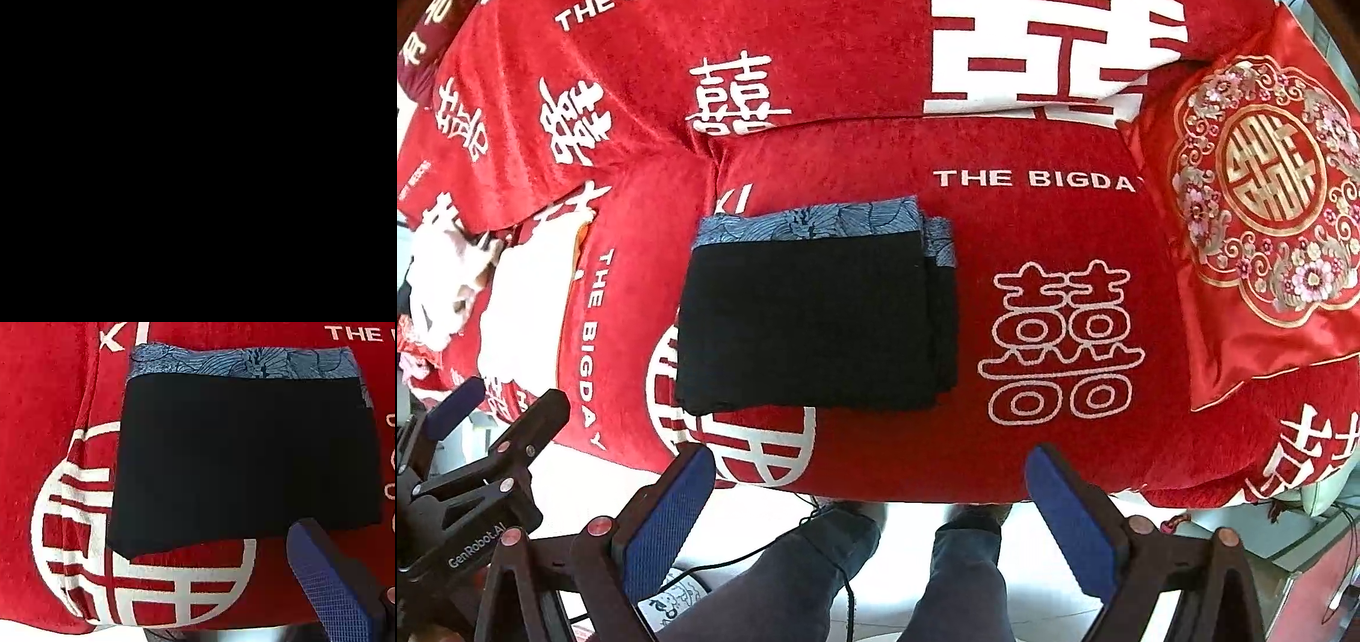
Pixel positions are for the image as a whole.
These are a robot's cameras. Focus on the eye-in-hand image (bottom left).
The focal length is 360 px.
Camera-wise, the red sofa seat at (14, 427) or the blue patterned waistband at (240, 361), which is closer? The blue patterned waistband is nearer the lens.
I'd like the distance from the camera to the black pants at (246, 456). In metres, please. The black pants at (246, 456) sits about 0.342m away.
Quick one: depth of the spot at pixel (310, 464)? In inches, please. Looks like 13.4in.
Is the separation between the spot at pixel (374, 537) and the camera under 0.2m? No.
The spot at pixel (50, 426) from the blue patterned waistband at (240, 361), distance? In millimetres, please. I'd say 244mm.
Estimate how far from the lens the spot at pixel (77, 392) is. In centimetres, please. Close to 43.0cm.
